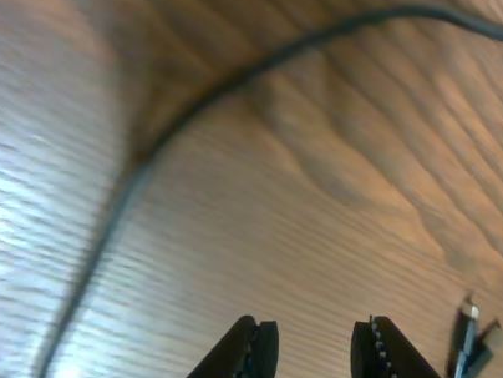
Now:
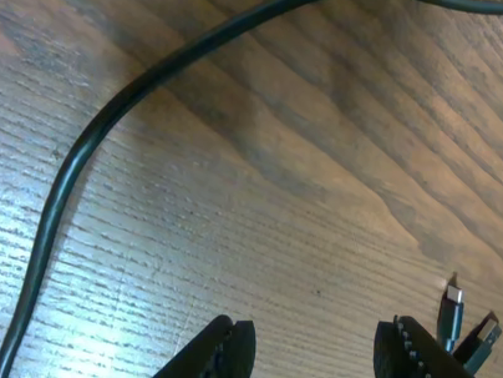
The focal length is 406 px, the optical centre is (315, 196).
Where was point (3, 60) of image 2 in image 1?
[93, 61]
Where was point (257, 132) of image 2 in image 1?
[314, 142]
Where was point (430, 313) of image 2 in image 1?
[448, 319]
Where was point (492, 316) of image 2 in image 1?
[496, 322]
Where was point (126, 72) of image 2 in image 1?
[203, 79]
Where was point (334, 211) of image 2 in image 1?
[374, 220]
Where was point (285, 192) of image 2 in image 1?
[333, 200]
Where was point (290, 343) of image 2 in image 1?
[321, 342]
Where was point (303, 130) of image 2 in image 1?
[355, 142]
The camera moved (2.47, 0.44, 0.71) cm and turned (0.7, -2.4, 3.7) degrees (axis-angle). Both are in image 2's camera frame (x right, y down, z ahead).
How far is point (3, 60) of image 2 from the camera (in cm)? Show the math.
Same point in image 1: (93, 61)
Lens distortion: too large to triangulate
Estimated depth ≈ 10.8 cm
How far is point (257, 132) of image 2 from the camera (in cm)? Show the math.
Same point in image 1: (314, 142)
Lens distortion: small
Without the rotation = (314, 142) rotated by (-0.7, 2.4, -3.7) degrees = (328, 147)
Disparity in x = 328 − 257 = 71 px
Pixels from centre = 328 − 315 = 13 px
Depth = (focal length × move right − pixels from centre × move ahead) / disparity = (406 × 2.47 − 13 × 0.71) / 71 = (1002.82 − 9.23) / 71 = 993.59 / 71 = 14.0 cm
